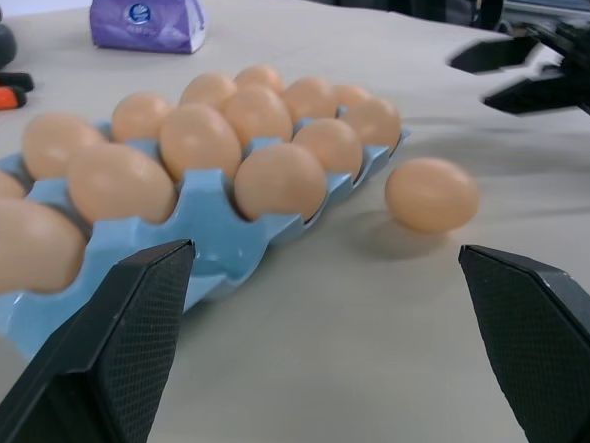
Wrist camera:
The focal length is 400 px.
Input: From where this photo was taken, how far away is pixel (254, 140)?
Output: 8.7 in
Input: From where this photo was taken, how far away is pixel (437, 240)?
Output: 8.6 in
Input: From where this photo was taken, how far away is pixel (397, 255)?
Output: 8.2 in
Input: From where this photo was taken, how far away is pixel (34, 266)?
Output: 5.5 in
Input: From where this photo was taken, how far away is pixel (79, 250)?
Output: 6.1 in
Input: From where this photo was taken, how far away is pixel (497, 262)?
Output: 3.4 in
